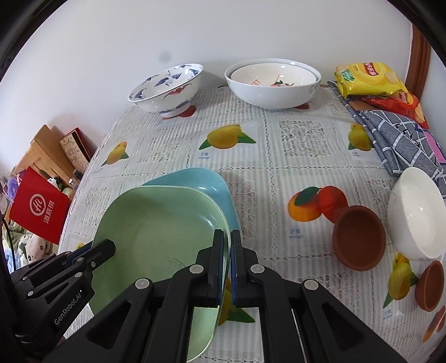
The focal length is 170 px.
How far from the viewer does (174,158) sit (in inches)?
10.95

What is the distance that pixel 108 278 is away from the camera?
130mm

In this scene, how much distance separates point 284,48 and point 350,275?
481 mm

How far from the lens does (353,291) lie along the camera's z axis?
0.389 feet

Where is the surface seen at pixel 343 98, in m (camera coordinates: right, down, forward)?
(0.280, -0.200, 0.298)

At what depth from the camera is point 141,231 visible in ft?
0.535

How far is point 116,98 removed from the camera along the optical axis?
45.0 centimetres

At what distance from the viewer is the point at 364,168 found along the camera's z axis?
0.656 ft

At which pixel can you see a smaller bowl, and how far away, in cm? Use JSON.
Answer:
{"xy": [272, 76], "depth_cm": 35.5}

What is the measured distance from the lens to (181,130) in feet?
1.059

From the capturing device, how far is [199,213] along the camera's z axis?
149 mm

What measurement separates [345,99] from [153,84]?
0.478 metres

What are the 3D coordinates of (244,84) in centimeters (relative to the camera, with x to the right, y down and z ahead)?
(3.4, -16.2, 25.6)

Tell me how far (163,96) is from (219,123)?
0.120 meters

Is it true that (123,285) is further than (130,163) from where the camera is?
No

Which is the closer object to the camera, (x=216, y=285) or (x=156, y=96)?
(x=216, y=285)

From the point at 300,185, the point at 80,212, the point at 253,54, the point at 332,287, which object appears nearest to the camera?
the point at 332,287

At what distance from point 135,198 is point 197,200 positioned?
0.246ft
